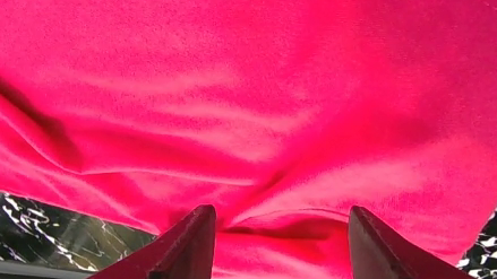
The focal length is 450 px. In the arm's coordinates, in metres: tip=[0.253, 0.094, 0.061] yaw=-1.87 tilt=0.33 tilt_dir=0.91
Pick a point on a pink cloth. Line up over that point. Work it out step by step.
Pink cloth: pixel (286, 53)
Spot straight below the gripper: (318, 123)
Gap right in the picture ≈ -0.015 m
Gap up in the picture ≈ 0.030 m
Picture right, in the arm's axes = (cos(yaw), sin(yaw)) = (cos(-1.87), sin(-1.87)) = (-0.295, -0.956)
Picture up, in the arm's axes = (-sin(yaw), cos(yaw)) = (0.956, -0.295)
Move = gap right × picture right + gap up × picture up = -0.015 × (-0.295, -0.956) + 0.030 × (0.956, -0.295) = (0.033, 0.005) m
New position = tip + move = (0.253, 0.094) + (0.033, 0.005) = (0.286, 0.099) m
Distance to move = √(0.033² + 0.005²) = 0.033 m
Lined up to begin with (within 0.02 m)? 0.033 ≥ 0.02, so no
